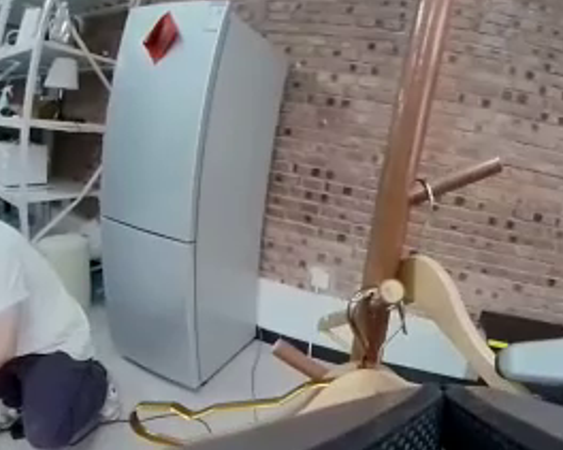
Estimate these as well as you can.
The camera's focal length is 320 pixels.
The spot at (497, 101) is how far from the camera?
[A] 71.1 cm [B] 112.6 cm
[B] 112.6 cm
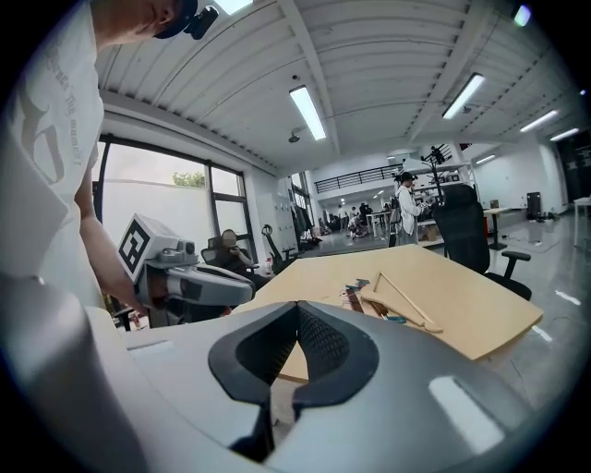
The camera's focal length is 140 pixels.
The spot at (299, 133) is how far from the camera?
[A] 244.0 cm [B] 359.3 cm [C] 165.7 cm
[A] 244.0 cm
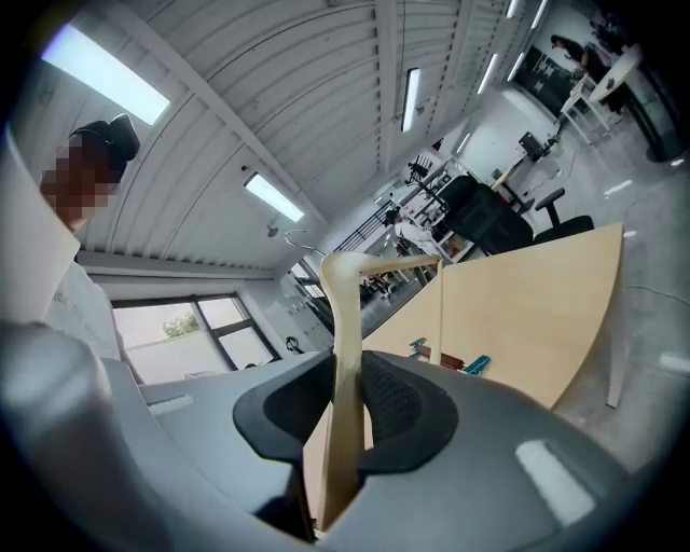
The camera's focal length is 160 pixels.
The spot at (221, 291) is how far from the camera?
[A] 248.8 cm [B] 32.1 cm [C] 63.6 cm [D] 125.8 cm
[A] 248.8 cm
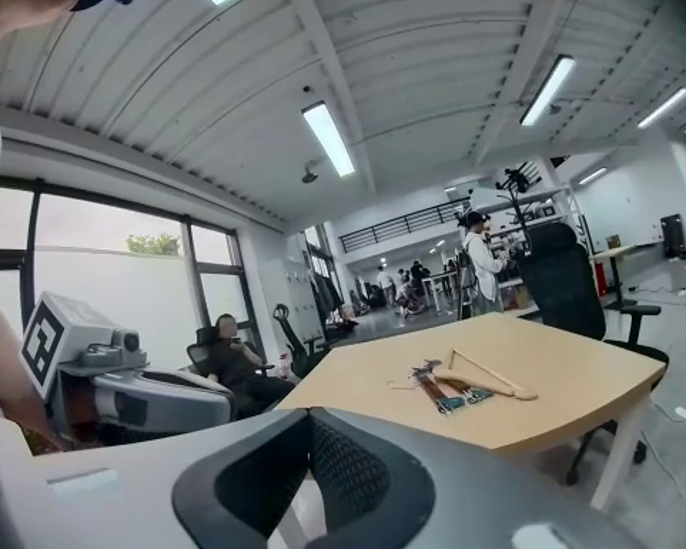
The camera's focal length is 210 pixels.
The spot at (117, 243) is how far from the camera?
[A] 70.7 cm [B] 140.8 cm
[B] 140.8 cm
